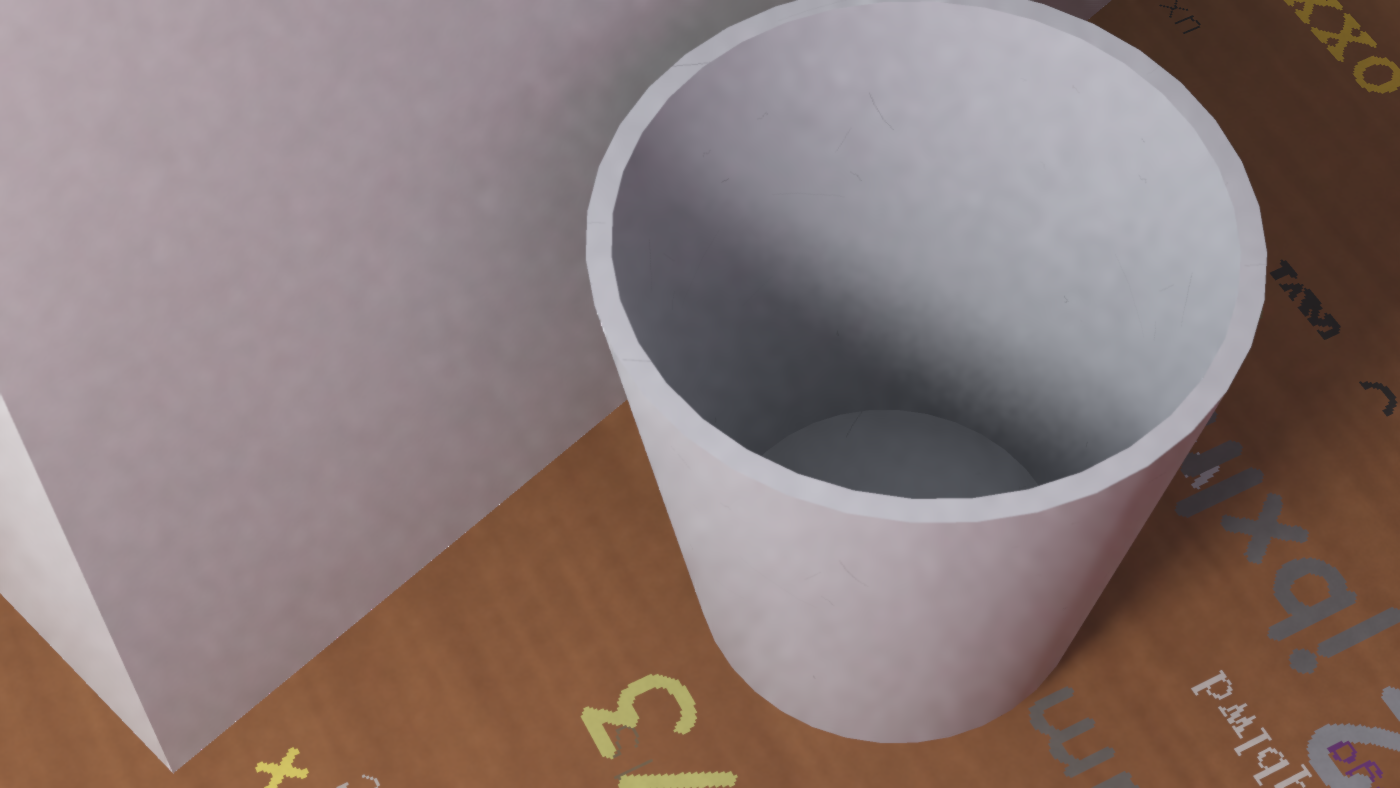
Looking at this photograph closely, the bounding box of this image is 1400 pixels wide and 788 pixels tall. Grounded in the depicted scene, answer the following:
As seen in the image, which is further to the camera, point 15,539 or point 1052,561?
point 15,539

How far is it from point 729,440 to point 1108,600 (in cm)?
9.8

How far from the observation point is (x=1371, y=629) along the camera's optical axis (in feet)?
1.116

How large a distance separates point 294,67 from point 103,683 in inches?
4.29

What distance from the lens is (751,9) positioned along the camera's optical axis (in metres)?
0.320

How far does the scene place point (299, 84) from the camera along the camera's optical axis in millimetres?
259

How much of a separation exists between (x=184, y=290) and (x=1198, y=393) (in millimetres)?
113

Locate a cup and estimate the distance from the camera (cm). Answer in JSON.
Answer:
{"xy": [917, 337], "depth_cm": 34.6}

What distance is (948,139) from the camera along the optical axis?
0.318m

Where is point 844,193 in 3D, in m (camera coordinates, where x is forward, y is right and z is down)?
(0.325, 0.020, -0.027)

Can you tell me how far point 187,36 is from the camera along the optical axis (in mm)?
241

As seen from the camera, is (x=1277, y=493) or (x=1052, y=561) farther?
(x=1277, y=493)

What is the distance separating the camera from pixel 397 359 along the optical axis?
0.308 m

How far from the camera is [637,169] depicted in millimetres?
291

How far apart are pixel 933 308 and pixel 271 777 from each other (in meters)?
0.113

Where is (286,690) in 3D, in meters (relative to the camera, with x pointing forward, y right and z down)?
(0.337, -0.058, 0.042)

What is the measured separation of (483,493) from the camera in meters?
0.348

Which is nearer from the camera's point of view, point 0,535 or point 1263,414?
point 0,535
